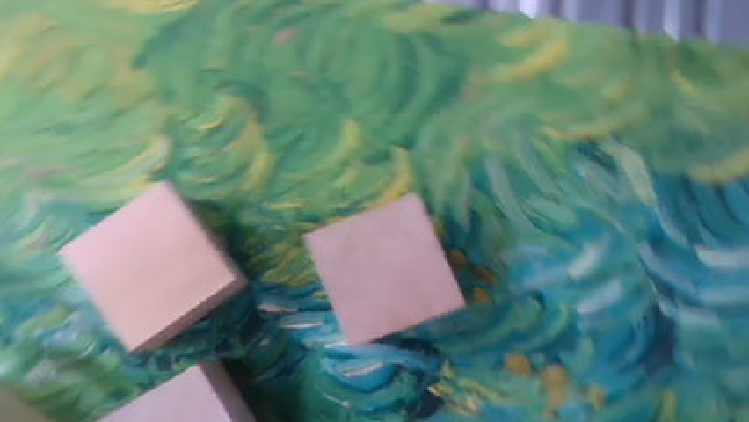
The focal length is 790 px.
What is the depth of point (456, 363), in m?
0.43
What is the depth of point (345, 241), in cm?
36.9
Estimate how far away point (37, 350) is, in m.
0.42
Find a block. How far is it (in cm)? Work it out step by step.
Location: (389, 280)
Edges: (362, 213), (407, 328)
Size in the image = sqrt((407 - 362)^2 + (328 - 213)^2) = 123 px
True size ≈ 5.7 cm
Depth = focal length * true size / size in the image = 790 * 5.7 / 123 = 36.6 cm
